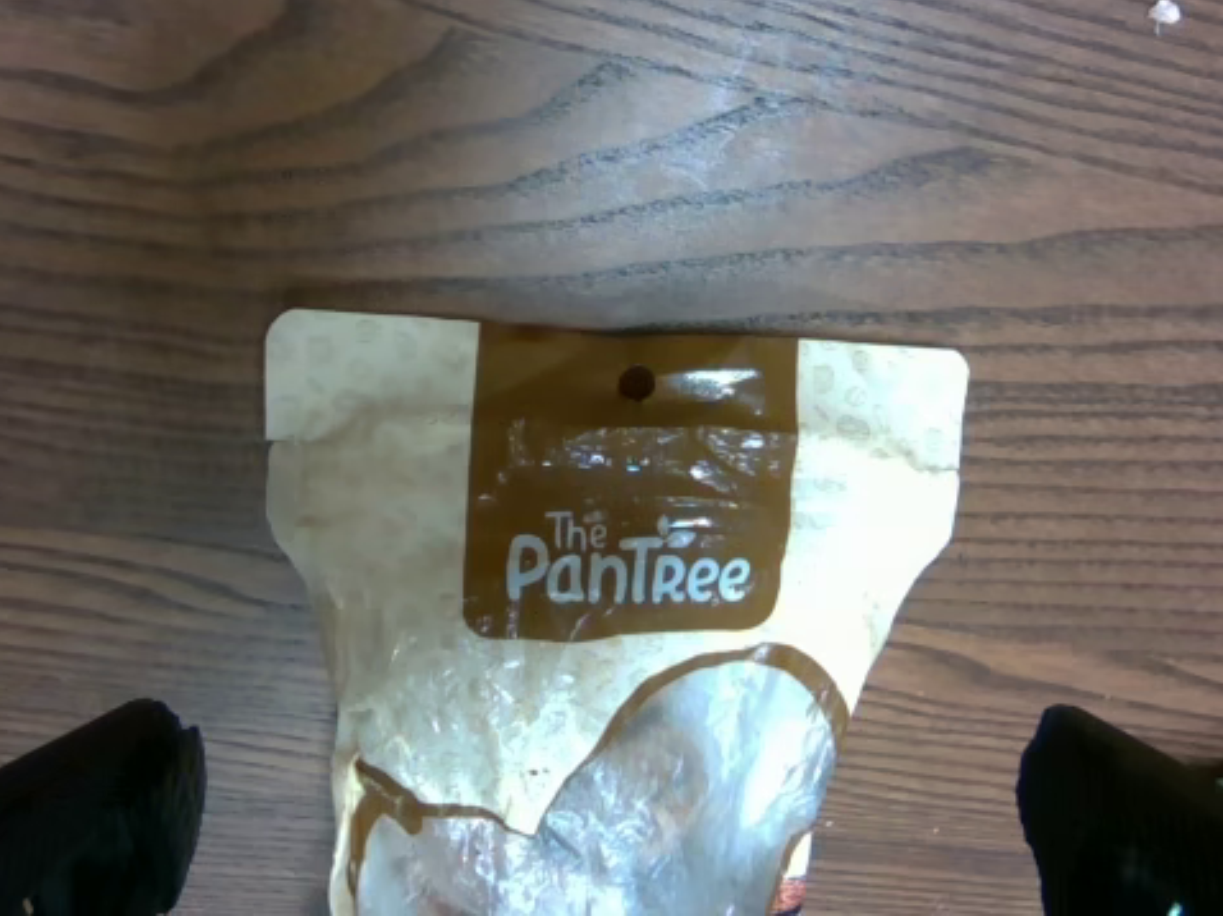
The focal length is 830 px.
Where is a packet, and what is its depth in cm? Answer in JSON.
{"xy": [612, 528], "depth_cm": 17.3}
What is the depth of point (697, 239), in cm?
18.3
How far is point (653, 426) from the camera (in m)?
0.174
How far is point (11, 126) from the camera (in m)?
0.163
